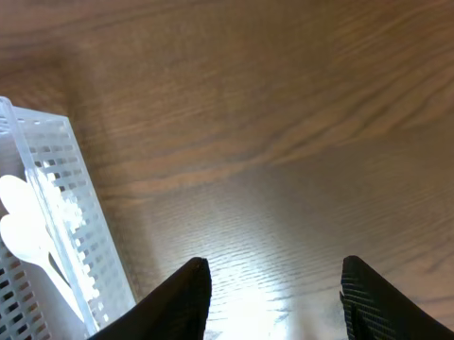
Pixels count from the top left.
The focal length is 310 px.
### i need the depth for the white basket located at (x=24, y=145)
10.2 in

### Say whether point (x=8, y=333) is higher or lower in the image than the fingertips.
lower

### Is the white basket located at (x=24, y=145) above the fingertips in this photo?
yes

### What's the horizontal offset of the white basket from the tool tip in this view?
8.3 in to the left

